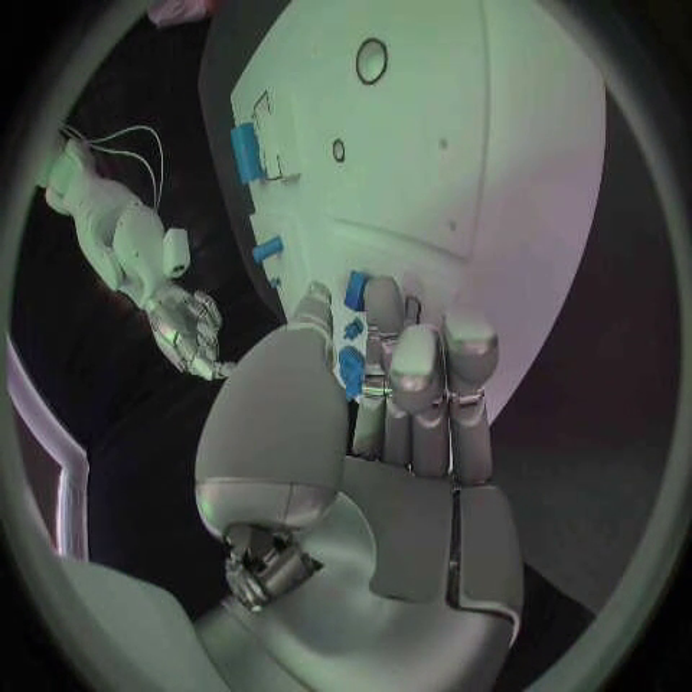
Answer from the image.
Looking through the camera, the spot at pixel [338, 206] is about 0.14 meters away.
The camera sees the spot at pixel [476, 261] at a depth of 0.08 meters.
Comparing the spot at pixel [496, 304] with the spot at pixel [297, 185], the nearer to the camera is the spot at pixel [496, 304].
The spot at pixel [476, 261] lies at a distance from the spot at pixel [375, 196] of about 0.07 meters.
The spot at pixel [276, 307] sits 0.46 meters from the camera.
Out of the spot at pixel [509, 326] and the spot at pixel [375, 196], the one further from the camera is the spot at pixel [375, 196].
